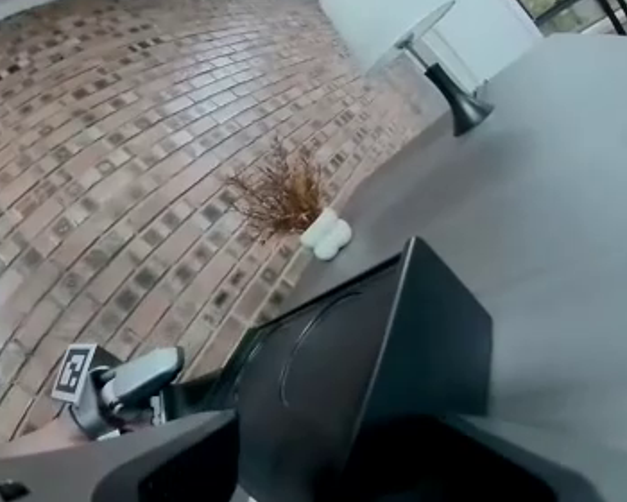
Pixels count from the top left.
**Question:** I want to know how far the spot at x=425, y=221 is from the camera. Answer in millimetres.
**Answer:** 346

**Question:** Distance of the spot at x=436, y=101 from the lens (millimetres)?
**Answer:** 2592

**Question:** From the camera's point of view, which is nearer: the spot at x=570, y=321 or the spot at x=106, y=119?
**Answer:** spot at x=570, y=321

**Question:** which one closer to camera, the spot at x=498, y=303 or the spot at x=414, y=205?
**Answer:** spot at x=498, y=303

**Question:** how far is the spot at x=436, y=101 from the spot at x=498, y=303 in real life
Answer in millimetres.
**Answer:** 3167

